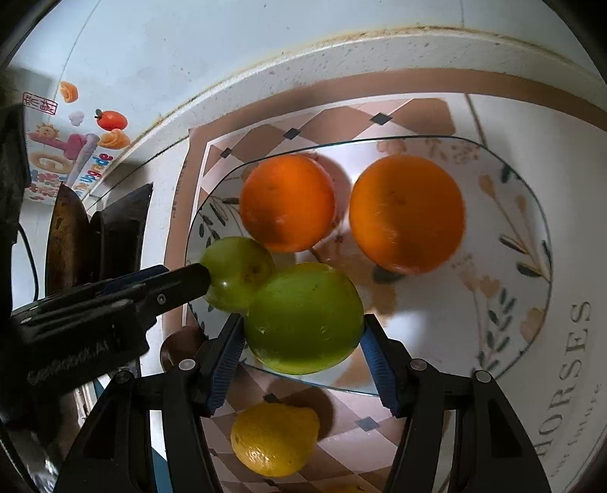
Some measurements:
What is the true 3D distance from the spot at (189, 217) to the spot at (408, 160)?
Answer:
I'd say 23.4 cm.
How far off is the spot at (476, 222) from whoever took this picture?
Answer:
Depth: 11.9 cm.
i need the depth for the spot at (408, 160)
Answer:
10.3 cm, roughly.
Compute the depth of the spot at (189, 217) in camera coordinates.
Answer:
That's 24.8 cm.
Judging by depth only, is the spot at (168, 97) nearer to the viewer than the spot at (324, 304)?
Answer:
nope
Please verify whether the lens is less than 80 cm from the spot at (136, 209).
Answer:
yep
what is distance between the spot at (136, 209) and the spot at (476, 222)
Answer:
My estimate is 44.2 cm.
So how far is the spot at (168, 97) from the spot at (244, 125)?
Answer:
approx 11.9 cm
